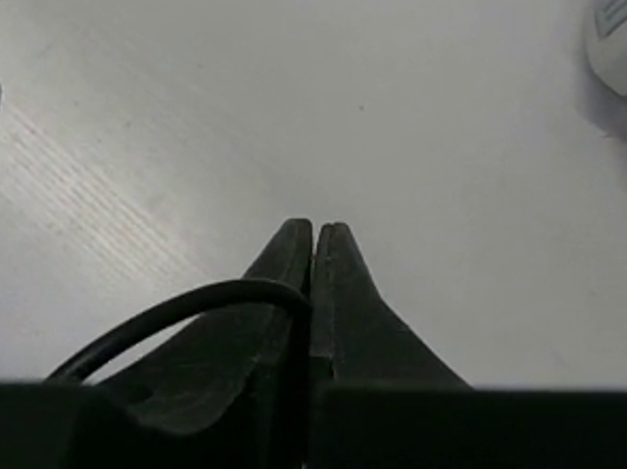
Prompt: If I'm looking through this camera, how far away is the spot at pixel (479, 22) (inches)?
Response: 17.6 inches

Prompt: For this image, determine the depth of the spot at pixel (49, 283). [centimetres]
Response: 39.7 centimetres

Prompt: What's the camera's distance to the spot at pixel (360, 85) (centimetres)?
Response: 43.1 centimetres

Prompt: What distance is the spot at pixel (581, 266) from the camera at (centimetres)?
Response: 42.9 centimetres

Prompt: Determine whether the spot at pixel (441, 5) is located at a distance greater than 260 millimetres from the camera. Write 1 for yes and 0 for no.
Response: 1

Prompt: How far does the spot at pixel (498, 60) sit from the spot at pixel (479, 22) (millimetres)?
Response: 24 millimetres

